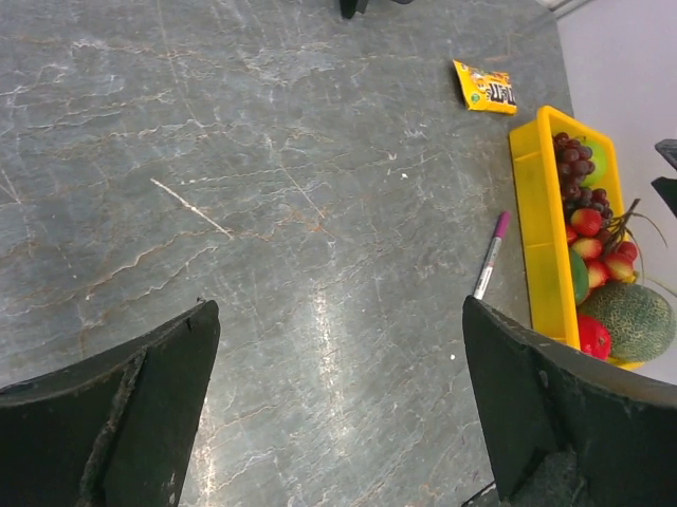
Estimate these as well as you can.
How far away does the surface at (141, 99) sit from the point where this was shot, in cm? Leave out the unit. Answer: 28.4
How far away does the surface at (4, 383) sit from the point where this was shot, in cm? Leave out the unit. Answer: 21.9
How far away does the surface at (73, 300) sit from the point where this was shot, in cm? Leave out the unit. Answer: 24.4
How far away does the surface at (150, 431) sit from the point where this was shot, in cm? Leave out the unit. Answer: 9.6
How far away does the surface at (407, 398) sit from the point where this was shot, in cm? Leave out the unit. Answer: 40.2
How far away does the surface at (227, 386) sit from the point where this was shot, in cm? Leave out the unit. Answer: 29.4
